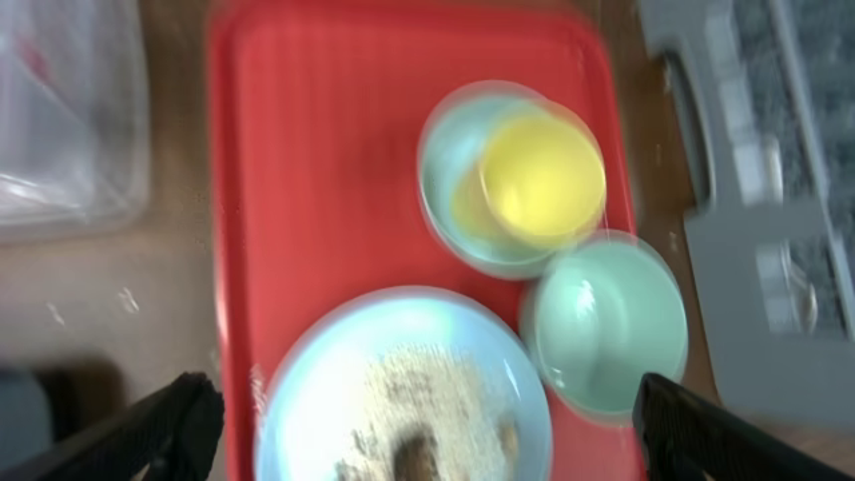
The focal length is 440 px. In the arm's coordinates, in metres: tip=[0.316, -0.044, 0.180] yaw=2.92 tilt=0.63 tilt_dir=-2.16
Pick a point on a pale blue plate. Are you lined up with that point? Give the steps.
Pale blue plate: at (398, 315)
Where the gripper would land if it went straight down: (350, 330)
Error right in the picture ≈ 0.031 m
Error up in the picture ≈ 0.009 m
Picture right, in the arm's axes = (cos(yaw), sin(yaw)) = (cos(2.92), sin(2.92)) = (-0.976, 0.220)
Picture up, in the arm's axes = (-sin(yaw), cos(yaw)) = (-0.220, -0.976)
Move = error right × picture right + error up × picture up = 0.031 × (-0.976, 0.220) + 0.009 × (-0.220, -0.976) = (-0.032, -0.002) m
Target = tip + move = (0.316, -0.044) + (-0.032, -0.002) = (0.284, -0.046) m
Distance to move = √((-0.032)² + (-0.002)²) = 0.032 m
Lined up (within 0.02 m)? 0.032 ≥ 0.02, so no
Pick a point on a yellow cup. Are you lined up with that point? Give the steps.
Yellow cup: at (529, 194)
Where the gripper would land if it went straight down: (350, 330)
Error right in the picture ≈ 0.105 m
Error up in the picture ≈ 0.085 m
Picture right, in the arm's axes = (cos(yaw), sin(yaw)) = (cos(2.92), sin(2.92)) = (-0.976, 0.220)
Picture up, in the arm's axes = (-sin(yaw), cos(yaw)) = (-0.220, -0.976)
Move = error right × picture right + error up × picture up = 0.105 × (-0.976, 0.220) + 0.085 × (-0.220, -0.976) = (-0.121, -0.060) m
Target = tip + move = (0.316, -0.044) + (-0.121, -0.060) = (0.195, -0.104) m
Distance to move = √((-0.121)² + (-0.060)²) = 0.135 m
Lined up (within 0.02 m)? 0.135 ≥ 0.02, so no
